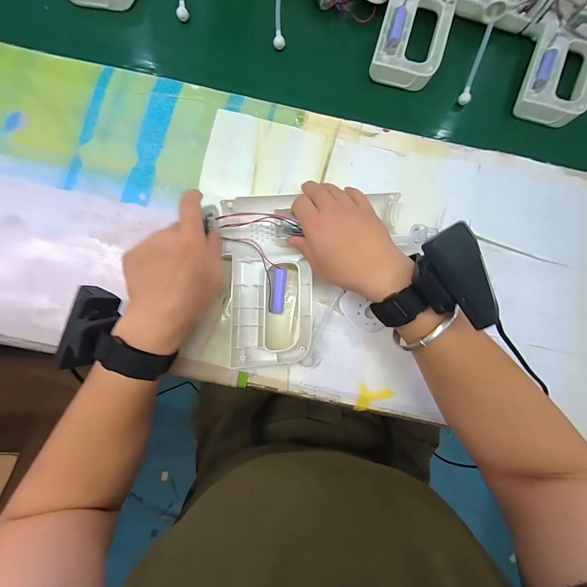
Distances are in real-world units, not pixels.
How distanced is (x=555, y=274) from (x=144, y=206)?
0.528 metres

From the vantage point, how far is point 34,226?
12.06 inches

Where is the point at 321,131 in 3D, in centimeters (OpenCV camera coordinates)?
(3.5, -20.2, 33.5)

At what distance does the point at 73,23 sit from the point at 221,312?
3.583 ft

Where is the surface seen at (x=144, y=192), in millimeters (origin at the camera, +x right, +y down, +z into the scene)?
(-178, -120, 319)

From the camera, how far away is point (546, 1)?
13.46 inches

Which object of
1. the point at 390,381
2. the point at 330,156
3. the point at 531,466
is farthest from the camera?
the point at 330,156

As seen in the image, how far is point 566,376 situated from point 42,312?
0.634 metres

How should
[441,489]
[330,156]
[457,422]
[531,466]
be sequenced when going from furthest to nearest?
[441,489] > [330,156] > [457,422] > [531,466]

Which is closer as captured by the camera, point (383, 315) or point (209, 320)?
point (383, 315)

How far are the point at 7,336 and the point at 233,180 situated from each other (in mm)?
306

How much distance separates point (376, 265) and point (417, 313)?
0.048 m

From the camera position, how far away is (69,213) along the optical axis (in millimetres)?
312

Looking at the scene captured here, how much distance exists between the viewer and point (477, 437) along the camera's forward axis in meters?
0.221

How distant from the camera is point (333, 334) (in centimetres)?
30.9

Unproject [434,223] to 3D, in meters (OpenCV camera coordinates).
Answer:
(0.173, -0.086, 0.327)

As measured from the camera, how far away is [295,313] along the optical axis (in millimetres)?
309

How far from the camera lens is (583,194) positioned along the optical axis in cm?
34.6

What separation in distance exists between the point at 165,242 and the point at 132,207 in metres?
0.144

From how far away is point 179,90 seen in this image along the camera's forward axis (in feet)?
1.088

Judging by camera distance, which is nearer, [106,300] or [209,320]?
[106,300]

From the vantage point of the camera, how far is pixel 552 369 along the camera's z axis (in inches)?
13.96

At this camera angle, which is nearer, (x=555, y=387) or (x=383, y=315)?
(x=383, y=315)
